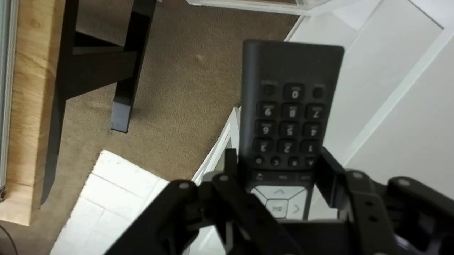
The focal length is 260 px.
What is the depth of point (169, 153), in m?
1.306
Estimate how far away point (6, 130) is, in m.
0.466
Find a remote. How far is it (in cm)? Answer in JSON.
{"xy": [291, 70], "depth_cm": 12.4}
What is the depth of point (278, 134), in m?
0.135
